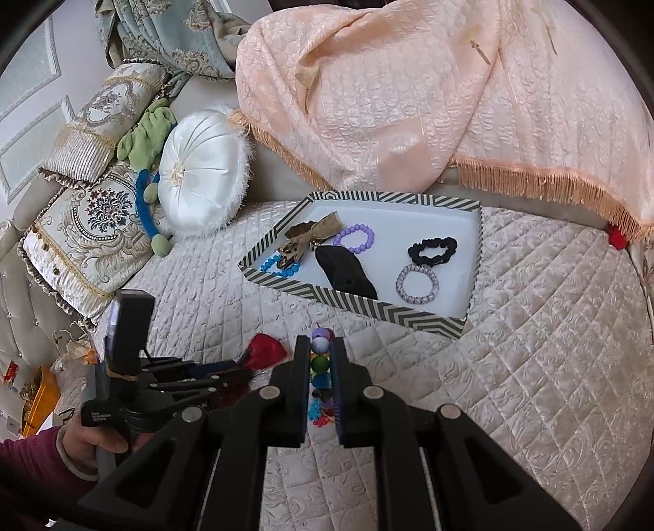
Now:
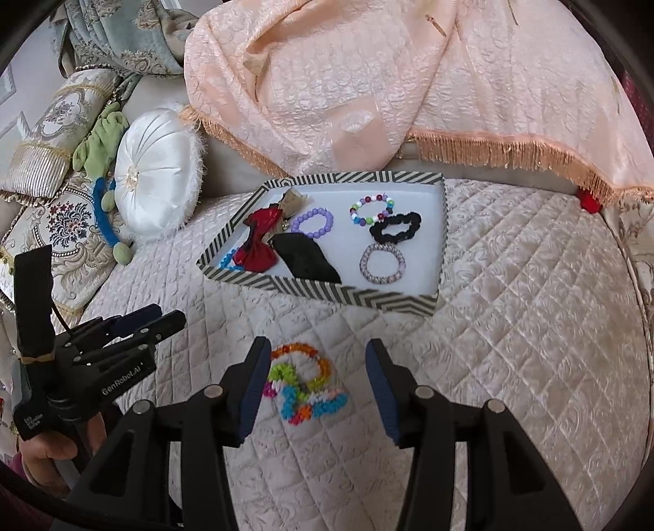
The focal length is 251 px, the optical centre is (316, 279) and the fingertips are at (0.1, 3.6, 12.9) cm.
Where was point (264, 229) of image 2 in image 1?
[307, 239]
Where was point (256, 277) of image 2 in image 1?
[297, 284]
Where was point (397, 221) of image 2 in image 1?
[434, 245]
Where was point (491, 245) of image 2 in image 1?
[520, 275]
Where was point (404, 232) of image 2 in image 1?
[440, 256]
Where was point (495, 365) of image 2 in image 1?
[511, 389]
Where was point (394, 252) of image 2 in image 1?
[429, 274]
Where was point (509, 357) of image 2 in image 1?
[525, 384]
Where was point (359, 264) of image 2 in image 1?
[396, 282]
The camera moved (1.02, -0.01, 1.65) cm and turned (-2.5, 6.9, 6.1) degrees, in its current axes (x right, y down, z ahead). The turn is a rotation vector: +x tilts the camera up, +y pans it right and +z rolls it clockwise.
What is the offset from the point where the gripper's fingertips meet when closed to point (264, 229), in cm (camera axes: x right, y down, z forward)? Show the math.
In image 1: (307, 239)
Lens distortion: small
Corrected for the turn = (307, 239) rotated by (2.5, -6.9, -6.1) degrees = (271, 230)
Parallax in x = 271 − 264 = 7 px, too small to triangulate
Depth by eye ≈ 35.6 cm
Right of the camera ≈ -7.6 cm
Down from the camera ≈ -7.2 cm
Offset = (right, down, depth) − fingertips = (-7.6, -7.2, 35.6) − (0.1, 3.6, 12.9) = (-7.7, -10.8, 22.7) cm
Would the fingertips close on that exact spot? no
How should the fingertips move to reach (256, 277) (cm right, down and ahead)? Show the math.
In image 1: (297, 284)
Lens distortion: too large to triangulate
Depth by eye ≈ 29.3 cm
Right of the camera = (x − centre x) × depth / focal length = (256 − 316) × 29.3 / 251 = -7.0 cm
Down from the camera = (y − centre y) × depth / focal length = (277 − 279) × 29.3 / 251 = -0.2 cm
Offset = (right, down, depth) − fingertips = (-7.0, -0.2, 29.3) − (0.1, 3.6, 12.9) = (-7.1, -3.8, 16.4) cm
Would the fingertips close on that exact spot? no
